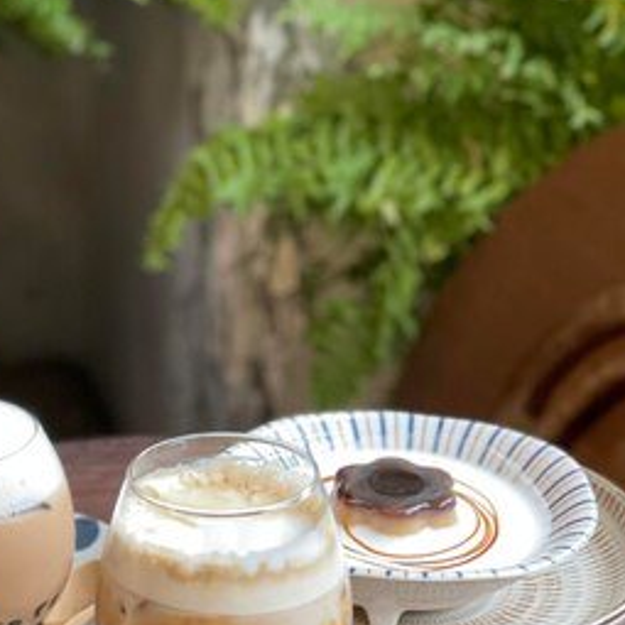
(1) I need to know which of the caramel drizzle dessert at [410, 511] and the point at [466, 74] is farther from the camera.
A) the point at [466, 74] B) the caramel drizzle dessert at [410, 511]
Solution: A)
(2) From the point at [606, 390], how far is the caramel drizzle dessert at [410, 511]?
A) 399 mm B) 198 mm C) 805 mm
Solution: A)
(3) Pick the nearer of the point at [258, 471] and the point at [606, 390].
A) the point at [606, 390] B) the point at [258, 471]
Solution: B)
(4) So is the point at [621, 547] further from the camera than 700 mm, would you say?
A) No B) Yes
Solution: B)
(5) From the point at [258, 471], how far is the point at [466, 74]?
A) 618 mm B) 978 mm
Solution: A)
